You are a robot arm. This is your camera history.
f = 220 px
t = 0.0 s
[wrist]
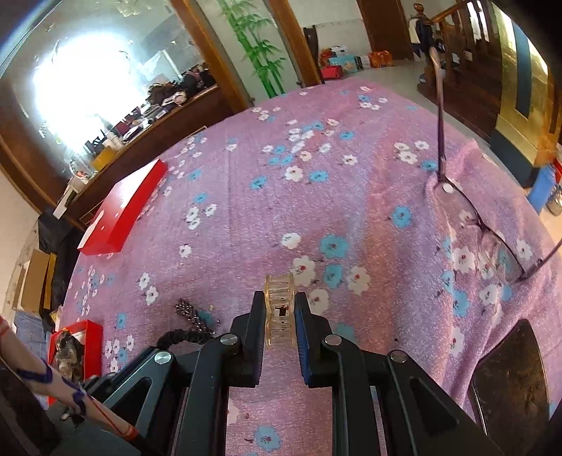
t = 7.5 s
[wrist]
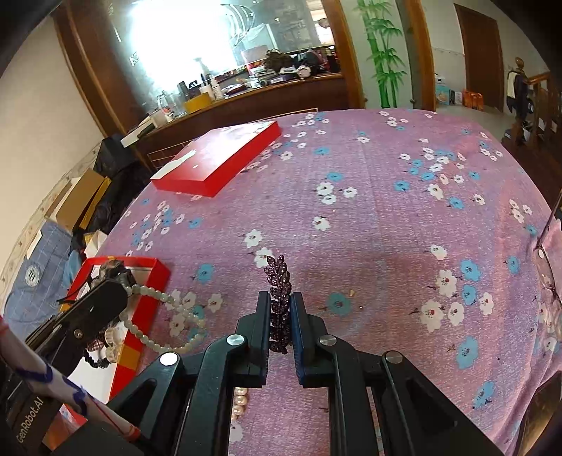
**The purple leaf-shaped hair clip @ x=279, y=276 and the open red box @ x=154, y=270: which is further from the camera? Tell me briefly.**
Looks like the open red box.

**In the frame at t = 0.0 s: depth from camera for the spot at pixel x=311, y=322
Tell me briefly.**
Approximately 9.1 centimeters.

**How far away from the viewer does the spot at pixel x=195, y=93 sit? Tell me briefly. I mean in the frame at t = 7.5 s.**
The spot at pixel x=195, y=93 sits about 70.4 centimeters away.

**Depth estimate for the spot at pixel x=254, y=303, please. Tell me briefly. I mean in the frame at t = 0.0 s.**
It's 10.7 centimeters away.

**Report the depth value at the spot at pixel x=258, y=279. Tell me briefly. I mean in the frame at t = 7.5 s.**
Roughly 21.5 centimeters from the viewpoint.

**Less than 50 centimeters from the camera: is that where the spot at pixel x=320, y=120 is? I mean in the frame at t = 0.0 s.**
yep

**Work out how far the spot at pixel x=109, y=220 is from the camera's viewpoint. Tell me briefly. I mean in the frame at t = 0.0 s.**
Looks like 34.8 centimeters.

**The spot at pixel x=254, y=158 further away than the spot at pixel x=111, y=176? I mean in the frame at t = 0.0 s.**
nope

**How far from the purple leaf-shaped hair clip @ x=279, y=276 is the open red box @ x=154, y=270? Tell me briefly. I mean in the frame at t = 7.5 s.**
~18.0 centimeters

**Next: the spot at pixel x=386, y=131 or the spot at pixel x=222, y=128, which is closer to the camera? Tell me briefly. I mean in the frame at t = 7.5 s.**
Should be the spot at pixel x=386, y=131.

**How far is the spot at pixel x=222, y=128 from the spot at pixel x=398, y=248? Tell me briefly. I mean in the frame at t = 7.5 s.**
About 52.4 centimeters, straight-line.

